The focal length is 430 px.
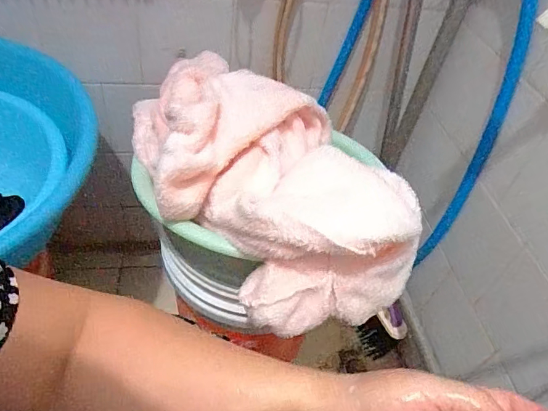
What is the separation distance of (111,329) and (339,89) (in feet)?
1.999

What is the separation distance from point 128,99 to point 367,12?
43.1cm

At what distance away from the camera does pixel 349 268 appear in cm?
42.5

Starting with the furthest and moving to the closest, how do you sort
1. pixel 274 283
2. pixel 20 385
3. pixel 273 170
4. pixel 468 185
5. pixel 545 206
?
1. pixel 468 185
2. pixel 545 206
3. pixel 273 170
4. pixel 274 283
5. pixel 20 385

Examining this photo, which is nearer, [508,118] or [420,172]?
[508,118]

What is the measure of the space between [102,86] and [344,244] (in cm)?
56.1

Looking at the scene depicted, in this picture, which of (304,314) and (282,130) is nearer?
(304,314)

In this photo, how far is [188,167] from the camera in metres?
0.450

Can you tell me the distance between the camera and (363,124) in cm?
80.9

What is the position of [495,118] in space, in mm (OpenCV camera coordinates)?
(305, -120, 609)

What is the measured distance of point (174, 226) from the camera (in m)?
0.470

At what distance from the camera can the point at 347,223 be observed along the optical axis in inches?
14.89

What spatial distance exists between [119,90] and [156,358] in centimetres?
57.5

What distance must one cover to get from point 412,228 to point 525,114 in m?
0.269

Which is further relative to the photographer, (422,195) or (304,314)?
(422,195)

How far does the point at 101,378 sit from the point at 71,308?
54mm

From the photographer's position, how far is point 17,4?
0.634 metres

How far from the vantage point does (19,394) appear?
0.270m

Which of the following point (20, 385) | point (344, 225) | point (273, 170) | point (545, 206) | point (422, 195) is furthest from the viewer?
point (422, 195)

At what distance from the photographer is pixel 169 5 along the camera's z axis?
671mm

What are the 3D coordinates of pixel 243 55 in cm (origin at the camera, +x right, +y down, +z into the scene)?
(-5.4, -26.1, 74.7)

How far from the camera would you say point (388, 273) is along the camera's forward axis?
1.497 feet

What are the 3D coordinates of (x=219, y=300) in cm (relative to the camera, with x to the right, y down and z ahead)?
(-7.7, 13.4, 59.3)
